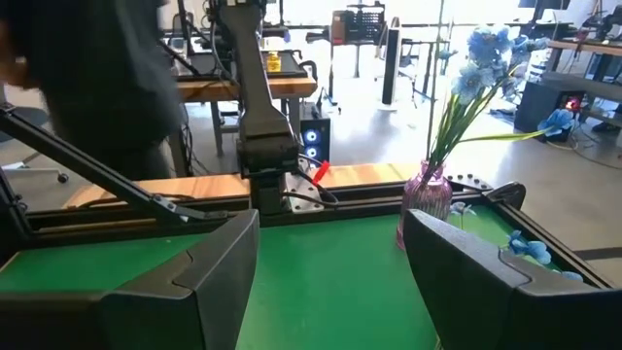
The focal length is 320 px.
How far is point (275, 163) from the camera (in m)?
0.447
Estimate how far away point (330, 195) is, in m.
0.515
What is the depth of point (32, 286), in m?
0.380
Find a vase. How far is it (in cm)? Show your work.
Position in the image: (426, 193)
Endpoints: (402, 203), (449, 211)
Span in pixels = √((449 - 402)² + (211 - 203)²) = 48 px
Actual span ≈ 5.9 cm
Distance from the camera = focal length · actual span / span in pixels = 320 · 5.9 / 48 = 39.3 cm
